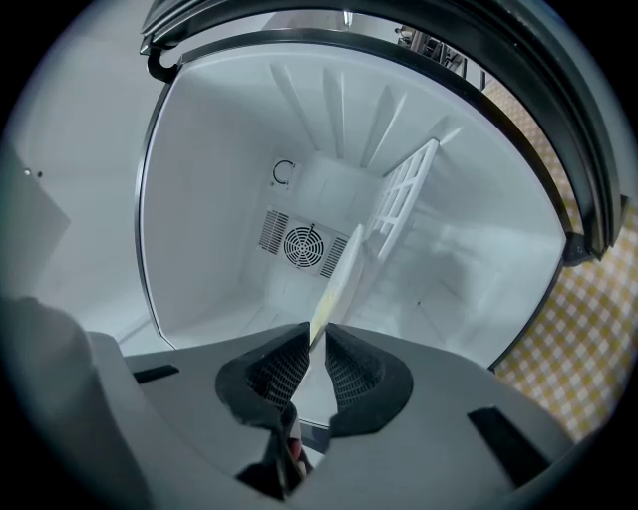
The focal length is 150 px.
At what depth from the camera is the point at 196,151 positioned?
0.413 ft

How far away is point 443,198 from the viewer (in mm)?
173

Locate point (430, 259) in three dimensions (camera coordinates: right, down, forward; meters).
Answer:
(0.221, 0.014, 0.259)

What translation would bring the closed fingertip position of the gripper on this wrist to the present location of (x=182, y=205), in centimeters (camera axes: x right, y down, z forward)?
(-16.2, -11.1, 3.7)

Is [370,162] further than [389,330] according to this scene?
No

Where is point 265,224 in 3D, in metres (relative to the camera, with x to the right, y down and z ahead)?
(-0.111, -0.058, 0.300)

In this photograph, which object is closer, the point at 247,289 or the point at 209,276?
the point at 209,276

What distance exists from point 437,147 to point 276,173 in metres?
0.264

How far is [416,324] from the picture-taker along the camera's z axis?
0.235m

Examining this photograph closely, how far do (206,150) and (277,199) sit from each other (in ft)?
0.513

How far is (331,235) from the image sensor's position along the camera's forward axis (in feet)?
0.923

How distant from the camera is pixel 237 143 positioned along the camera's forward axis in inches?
6.81

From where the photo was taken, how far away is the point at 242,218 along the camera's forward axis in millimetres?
275

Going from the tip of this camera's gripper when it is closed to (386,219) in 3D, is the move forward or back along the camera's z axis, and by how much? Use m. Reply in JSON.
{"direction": "forward", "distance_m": 0.033}

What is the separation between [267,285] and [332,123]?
33.0cm

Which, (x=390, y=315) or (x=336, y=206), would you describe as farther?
(x=390, y=315)

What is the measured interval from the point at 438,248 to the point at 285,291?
335 mm

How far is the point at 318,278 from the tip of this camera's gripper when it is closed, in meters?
0.206

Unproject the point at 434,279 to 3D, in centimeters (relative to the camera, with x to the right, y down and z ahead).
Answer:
(21.2, 5.0, 23.6)

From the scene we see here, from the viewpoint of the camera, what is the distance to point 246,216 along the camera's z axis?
28.5cm

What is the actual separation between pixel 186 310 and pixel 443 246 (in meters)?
0.481

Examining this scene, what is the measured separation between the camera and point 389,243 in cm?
11.8

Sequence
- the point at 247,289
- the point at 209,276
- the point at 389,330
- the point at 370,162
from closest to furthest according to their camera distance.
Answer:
the point at 370,162 → the point at 209,276 → the point at 389,330 → the point at 247,289

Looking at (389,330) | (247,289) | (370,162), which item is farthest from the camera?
(247,289)

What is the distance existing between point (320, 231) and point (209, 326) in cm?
28.1

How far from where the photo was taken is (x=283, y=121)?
0.150 m

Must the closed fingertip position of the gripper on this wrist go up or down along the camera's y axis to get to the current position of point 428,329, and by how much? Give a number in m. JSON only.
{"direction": "down", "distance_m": 0.075}
